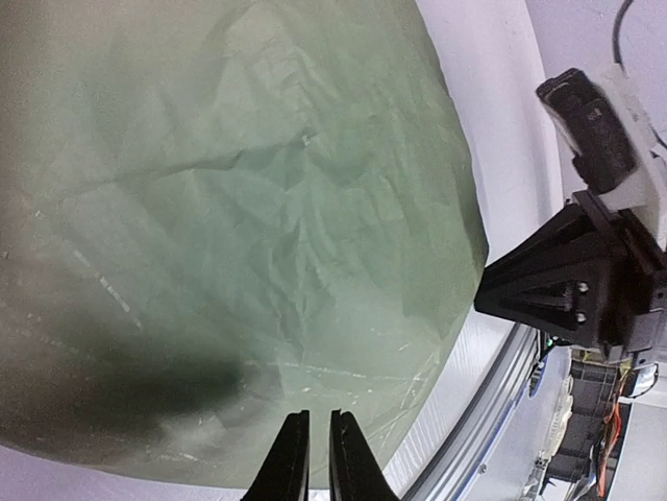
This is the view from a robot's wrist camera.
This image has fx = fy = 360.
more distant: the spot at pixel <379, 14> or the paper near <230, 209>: spot at pixel <379, 14>
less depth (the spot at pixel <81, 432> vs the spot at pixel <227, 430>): spot at pixel <81, 432>
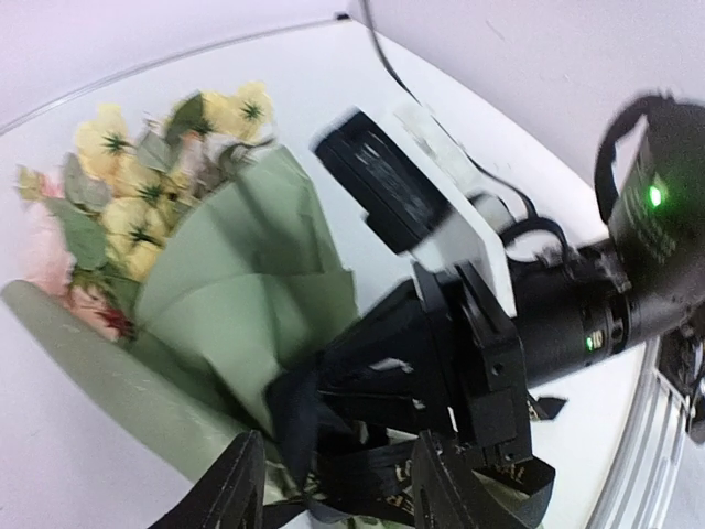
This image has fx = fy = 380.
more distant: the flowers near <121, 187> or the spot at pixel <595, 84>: spot at pixel <595, 84>
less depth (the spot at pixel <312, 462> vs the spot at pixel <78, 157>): spot at pixel <312, 462>
